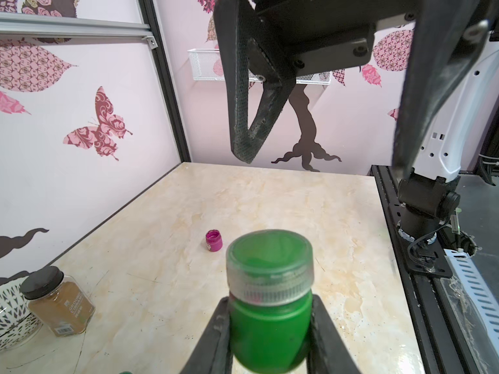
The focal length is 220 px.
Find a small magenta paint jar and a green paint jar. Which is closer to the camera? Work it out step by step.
Small magenta paint jar: at (212, 237), depth ≈ 47.9 cm
Green paint jar: at (268, 256), depth ≈ 7.7 cm
Depths: 7.7 < 47.9
Closer to the camera: green paint jar
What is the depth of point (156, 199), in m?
0.66
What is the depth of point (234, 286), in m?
0.08
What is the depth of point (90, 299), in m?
0.40
